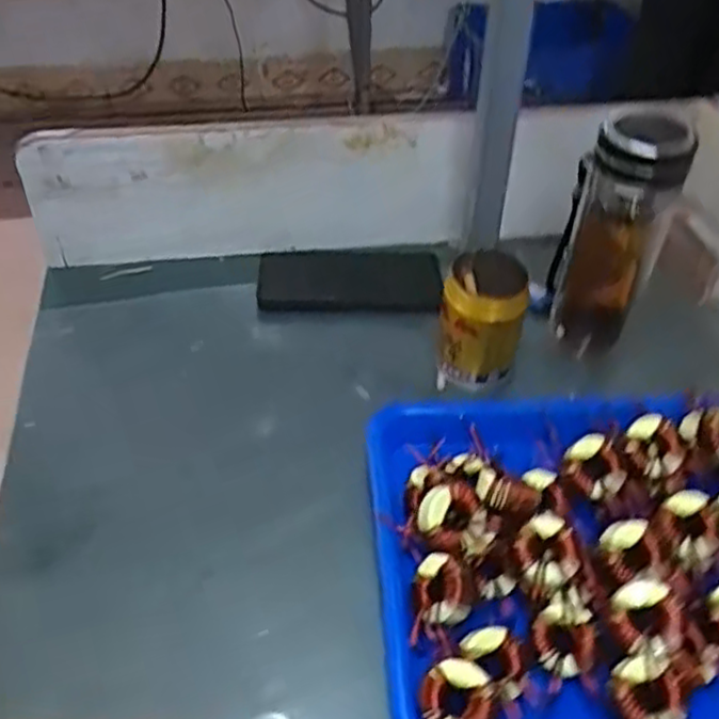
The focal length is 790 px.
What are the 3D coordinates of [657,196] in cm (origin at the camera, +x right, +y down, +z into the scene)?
(21.0, -11.5, 56.2)

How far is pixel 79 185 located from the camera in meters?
0.680

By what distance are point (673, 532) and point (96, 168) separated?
53.9cm

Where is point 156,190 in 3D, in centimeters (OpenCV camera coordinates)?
(-18.3, -15.2, 70.9)

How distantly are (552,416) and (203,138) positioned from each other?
37.0 cm

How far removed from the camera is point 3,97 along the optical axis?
223.4cm

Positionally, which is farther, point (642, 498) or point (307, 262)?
point (307, 262)

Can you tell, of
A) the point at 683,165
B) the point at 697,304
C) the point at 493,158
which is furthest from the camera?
the point at 697,304

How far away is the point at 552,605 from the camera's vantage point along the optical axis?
0.454m

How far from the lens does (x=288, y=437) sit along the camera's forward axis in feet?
2.010

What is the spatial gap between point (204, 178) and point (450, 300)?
25.8cm

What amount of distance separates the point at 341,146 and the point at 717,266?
35.4cm

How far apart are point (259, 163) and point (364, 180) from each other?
0.102 m

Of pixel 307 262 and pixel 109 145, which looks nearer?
pixel 109 145

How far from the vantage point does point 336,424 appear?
617 mm

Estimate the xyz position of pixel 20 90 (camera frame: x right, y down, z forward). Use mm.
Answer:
(-931, -740, 2164)

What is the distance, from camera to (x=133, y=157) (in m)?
0.678

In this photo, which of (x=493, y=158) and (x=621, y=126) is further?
(x=493, y=158)

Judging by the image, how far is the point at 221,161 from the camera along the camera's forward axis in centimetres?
70.0

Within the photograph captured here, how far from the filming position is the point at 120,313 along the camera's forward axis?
27.01 inches

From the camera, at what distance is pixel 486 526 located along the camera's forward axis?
47.5 cm

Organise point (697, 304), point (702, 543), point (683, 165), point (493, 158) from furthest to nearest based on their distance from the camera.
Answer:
point (697, 304) > point (493, 158) > point (683, 165) > point (702, 543)

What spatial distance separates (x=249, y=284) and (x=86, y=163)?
0.565 ft
